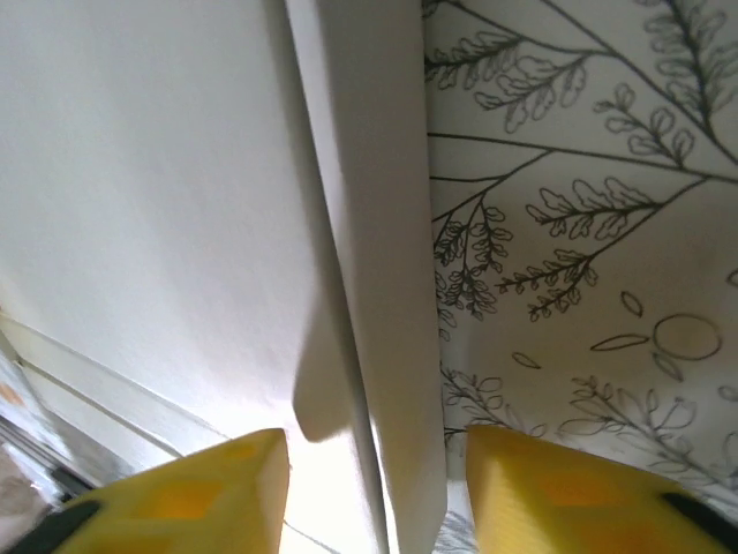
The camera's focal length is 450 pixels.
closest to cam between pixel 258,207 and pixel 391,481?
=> Pixel 258,207 sits closer.
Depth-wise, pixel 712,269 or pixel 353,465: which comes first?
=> Pixel 712,269, I think.
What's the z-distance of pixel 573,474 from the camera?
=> Approximately 7.0cm.
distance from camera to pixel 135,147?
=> I'd say 8.5cm.
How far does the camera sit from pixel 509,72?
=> Pixel 509,72 sits about 6.6cm away.
